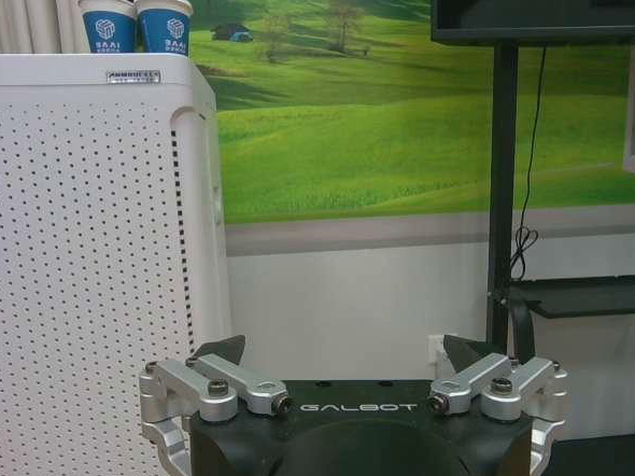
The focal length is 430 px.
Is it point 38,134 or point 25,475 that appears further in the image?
point 25,475

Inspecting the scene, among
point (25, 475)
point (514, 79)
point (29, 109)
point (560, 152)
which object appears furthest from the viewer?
point (560, 152)

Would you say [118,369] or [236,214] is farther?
[236,214]

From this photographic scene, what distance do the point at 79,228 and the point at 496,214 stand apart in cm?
88.2

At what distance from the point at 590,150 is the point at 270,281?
0.940m

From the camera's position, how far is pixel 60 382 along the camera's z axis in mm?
626

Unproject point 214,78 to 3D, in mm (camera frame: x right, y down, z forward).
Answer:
(-250, -389, 1042)

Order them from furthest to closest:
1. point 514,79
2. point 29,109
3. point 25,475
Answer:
point 514,79 → point 25,475 → point 29,109

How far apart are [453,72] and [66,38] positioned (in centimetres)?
89.3

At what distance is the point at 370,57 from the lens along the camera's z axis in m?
1.066

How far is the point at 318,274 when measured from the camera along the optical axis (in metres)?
1.134

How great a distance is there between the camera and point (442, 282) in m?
1.166

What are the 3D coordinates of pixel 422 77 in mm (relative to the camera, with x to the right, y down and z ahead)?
(268, -410, 1083)

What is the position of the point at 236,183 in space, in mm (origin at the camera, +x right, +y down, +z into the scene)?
(-206, -137, 1083)

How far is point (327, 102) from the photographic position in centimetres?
107.3

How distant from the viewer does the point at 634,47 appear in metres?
1.088

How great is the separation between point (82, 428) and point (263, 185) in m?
0.654

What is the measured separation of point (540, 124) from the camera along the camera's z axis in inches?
44.30

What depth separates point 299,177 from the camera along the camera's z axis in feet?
3.588

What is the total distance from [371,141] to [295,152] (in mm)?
198

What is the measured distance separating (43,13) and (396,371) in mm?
1186

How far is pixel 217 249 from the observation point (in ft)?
2.512

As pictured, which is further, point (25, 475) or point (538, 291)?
point (538, 291)
